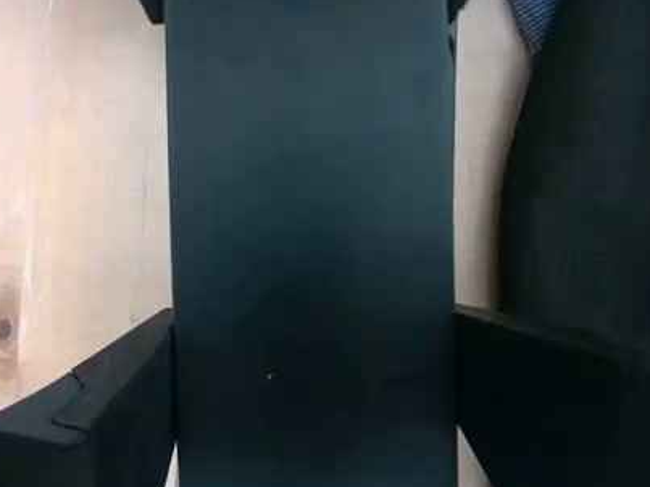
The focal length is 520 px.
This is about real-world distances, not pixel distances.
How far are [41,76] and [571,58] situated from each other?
140 mm

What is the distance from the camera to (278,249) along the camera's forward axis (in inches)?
3.65

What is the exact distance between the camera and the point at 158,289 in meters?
0.139

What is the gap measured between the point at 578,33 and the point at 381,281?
0.093m

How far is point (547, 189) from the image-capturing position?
0.452 feet

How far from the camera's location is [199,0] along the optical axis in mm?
91

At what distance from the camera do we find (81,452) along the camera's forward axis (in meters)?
0.051

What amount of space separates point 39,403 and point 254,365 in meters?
0.040

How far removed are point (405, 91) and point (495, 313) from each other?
4.2 cm

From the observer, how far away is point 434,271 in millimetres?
96

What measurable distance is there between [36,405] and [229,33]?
0.222 feet

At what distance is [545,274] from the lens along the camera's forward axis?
5.42 inches

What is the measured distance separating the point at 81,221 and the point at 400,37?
0.313 feet

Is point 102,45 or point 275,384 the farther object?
point 102,45

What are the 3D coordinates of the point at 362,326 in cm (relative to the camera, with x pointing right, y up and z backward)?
(0.6, -1.5, -9.4)

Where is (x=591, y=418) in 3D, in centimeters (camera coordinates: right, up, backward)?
(3.2, -2.1, -6.7)

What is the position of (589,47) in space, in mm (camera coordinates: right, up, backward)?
(66, 49, -139)

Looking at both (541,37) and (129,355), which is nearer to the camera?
(129,355)

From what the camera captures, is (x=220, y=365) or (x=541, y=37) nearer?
(x=220, y=365)

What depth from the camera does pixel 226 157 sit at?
0.300ft

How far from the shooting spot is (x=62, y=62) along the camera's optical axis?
0.136 meters
